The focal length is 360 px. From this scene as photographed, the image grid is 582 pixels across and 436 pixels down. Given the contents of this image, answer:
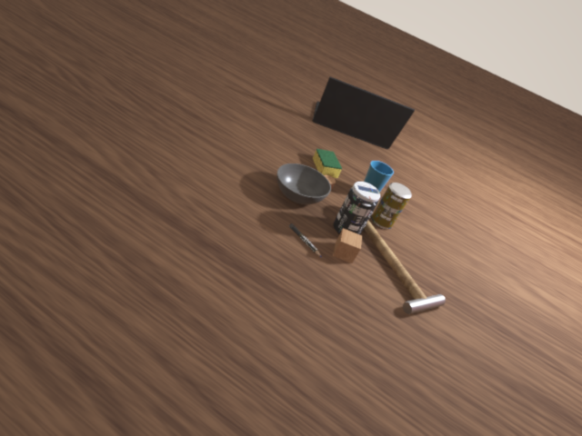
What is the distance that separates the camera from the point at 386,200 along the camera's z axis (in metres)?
0.95

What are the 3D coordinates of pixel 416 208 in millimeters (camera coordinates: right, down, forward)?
(412, -31, 1147)

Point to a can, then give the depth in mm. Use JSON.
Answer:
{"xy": [391, 205], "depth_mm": 945}

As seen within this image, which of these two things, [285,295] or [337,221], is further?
[337,221]

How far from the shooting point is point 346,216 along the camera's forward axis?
2.877ft

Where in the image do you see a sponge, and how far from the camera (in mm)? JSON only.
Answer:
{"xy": [326, 163], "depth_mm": 1107}

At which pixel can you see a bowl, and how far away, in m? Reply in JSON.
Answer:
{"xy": [303, 183], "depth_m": 1.029}

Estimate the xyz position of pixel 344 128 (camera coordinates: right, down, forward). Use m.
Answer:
(0.212, -0.354, 1.406)

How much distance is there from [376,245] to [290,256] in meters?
0.25

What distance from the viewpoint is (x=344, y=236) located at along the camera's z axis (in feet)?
2.74

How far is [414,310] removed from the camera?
0.76m

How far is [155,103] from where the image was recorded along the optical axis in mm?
1149

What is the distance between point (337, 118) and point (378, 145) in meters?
0.21

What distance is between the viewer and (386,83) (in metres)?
2.27

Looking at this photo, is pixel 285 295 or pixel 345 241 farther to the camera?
pixel 345 241

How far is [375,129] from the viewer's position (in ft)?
4.51

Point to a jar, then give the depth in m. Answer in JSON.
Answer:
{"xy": [356, 208], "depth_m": 0.852}

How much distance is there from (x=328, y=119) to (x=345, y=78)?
2.610 feet

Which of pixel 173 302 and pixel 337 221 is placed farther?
pixel 337 221

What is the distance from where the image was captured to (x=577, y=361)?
2.686 ft

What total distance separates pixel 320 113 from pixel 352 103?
13.2 centimetres
